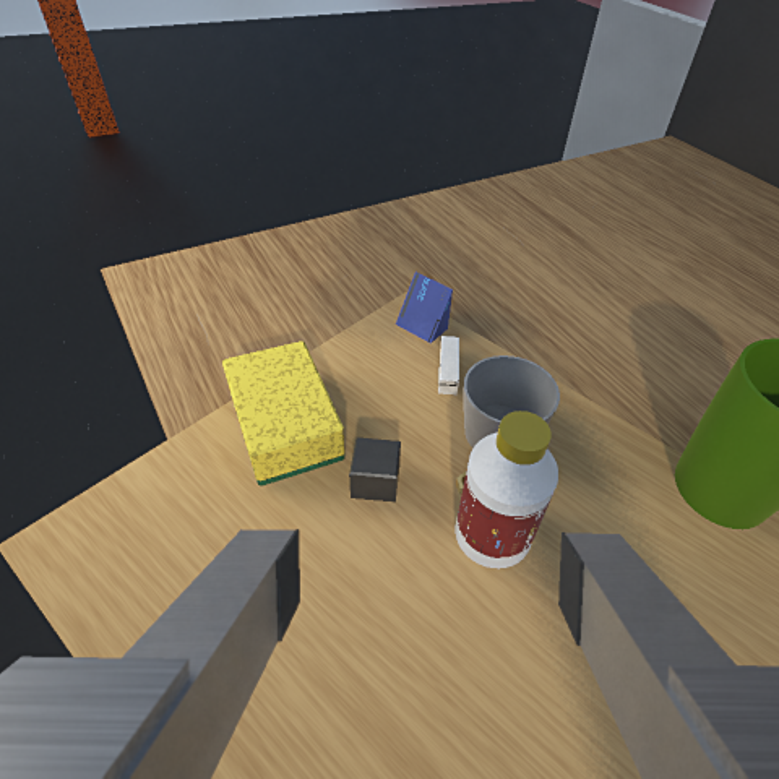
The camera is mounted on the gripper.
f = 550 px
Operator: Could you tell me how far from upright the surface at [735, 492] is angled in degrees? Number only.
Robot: 3
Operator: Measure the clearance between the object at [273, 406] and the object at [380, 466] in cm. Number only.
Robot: 1
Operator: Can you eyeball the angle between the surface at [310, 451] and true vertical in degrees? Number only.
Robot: 0
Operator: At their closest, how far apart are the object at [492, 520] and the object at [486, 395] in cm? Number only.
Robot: 3
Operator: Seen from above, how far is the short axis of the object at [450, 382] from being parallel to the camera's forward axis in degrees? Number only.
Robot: 85
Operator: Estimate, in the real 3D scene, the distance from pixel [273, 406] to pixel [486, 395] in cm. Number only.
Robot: 18
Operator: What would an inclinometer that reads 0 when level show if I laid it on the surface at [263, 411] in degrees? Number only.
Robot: 0
